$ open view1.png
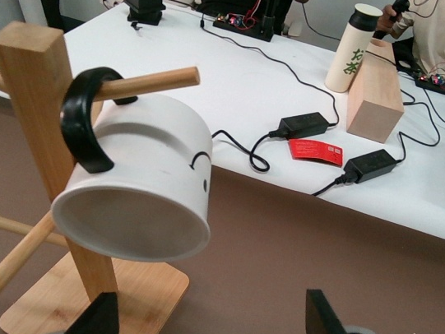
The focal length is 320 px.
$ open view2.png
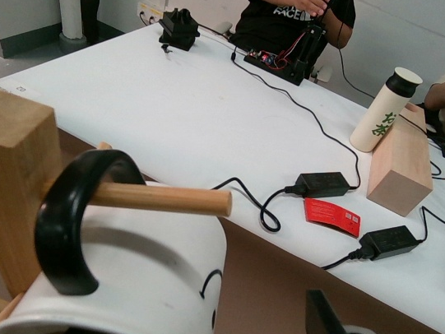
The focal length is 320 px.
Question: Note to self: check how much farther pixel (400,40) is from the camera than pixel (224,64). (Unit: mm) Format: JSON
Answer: {"estimate_mm": 700}

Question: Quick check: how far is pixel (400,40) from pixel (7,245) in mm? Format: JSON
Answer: {"estimate_mm": 1983}

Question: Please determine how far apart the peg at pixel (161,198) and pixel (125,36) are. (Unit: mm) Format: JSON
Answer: {"estimate_mm": 933}

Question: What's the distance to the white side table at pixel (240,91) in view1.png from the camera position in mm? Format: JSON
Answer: {"estimate_mm": 809}

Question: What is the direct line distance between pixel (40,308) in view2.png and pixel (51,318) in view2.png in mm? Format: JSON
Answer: {"estimate_mm": 7}

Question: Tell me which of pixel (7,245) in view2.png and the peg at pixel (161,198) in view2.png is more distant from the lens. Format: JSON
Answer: {"estimate": "pixel (7,245) in view2.png"}

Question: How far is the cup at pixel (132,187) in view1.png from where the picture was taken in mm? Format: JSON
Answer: {"estimate_mm": 165}

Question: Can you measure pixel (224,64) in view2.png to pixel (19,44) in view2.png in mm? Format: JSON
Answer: {"estimate_mm": 1557}

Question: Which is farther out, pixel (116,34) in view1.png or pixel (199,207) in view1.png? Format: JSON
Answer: {"estimate": "pixel (116,34) in view1.png"}

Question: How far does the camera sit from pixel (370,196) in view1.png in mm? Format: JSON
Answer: {"estimate_mm": 616}

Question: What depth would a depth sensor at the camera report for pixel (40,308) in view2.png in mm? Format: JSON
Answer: {"estimate_mm": 115}

